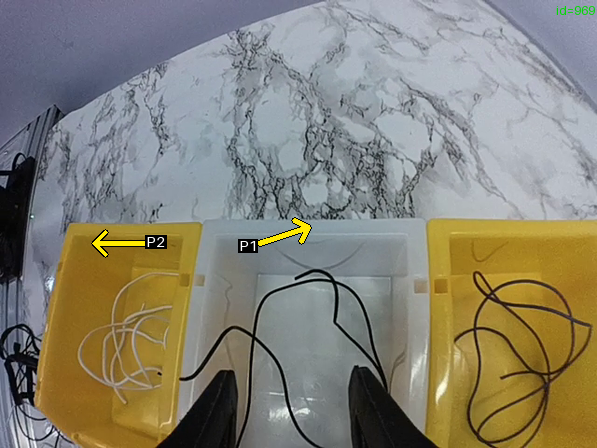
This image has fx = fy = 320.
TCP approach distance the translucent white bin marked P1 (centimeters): 8.4
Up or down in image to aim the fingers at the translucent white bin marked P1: up
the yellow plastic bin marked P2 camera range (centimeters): 20.3
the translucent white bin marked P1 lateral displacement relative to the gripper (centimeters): right: 0.8
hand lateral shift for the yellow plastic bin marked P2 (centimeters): left: 14.2
